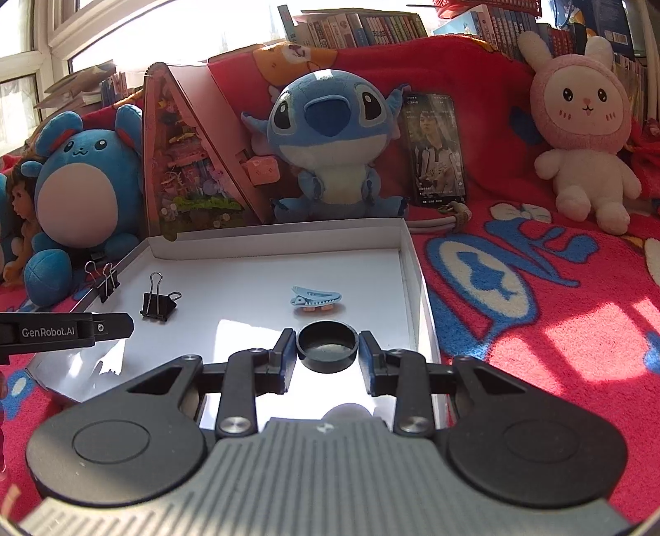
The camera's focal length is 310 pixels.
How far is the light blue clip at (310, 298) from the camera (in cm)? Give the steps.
Real size ≈ 3.3 cm
Edges: (294, 296), (336, 303)
Size in pixels = √((336 − 294)² + (303 − 296)²) = 43 px
Distance from the camera = focal length × real size / size in pixels = 310 × 3.3 / 43 = 23.8 cm
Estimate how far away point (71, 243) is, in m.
0.334
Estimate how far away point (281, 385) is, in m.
0.094
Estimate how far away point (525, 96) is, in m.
0.342
